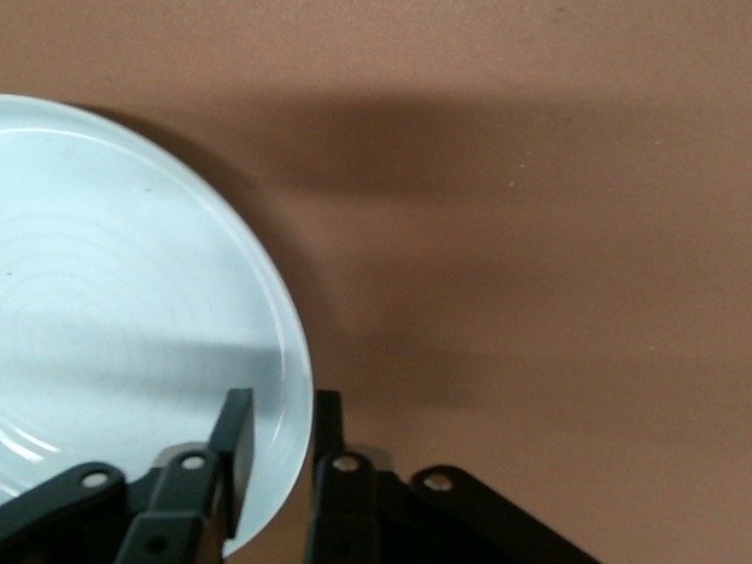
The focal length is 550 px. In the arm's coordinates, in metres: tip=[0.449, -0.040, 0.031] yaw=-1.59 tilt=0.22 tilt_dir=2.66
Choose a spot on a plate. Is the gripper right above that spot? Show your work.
Plate: at (51, 311)
Going straight down, the gripper lands at: (293, 397)
Offset right in the image ≈ -0.083 m
Offset up in the image ≈ 0.023 m
Image right, in the arm's axes = (cos(yaw), sin(yaw)) = (cos(-1.59), sin(-1.59)) = (-0.019, -1.000)
Image up, in the arm's axes = (-sin(yaw), cos(yaw)) = (1.000, -0.019)
Move = offset right × image right + offset up × image up = -0.083 × (-0.019, -1.000) + 0.023 × (1.000, -0.019) = (0.025, 0.083) m
Goal = tip + move = (0.449, -0.040) + (0.025, 0.083) = (0.474, 0.043) m
Length of the move = √(0.025² + 0.083²) = 0.087 m
Lined up (within 0.02 m)? 0.087 ≥ 0.02, so no
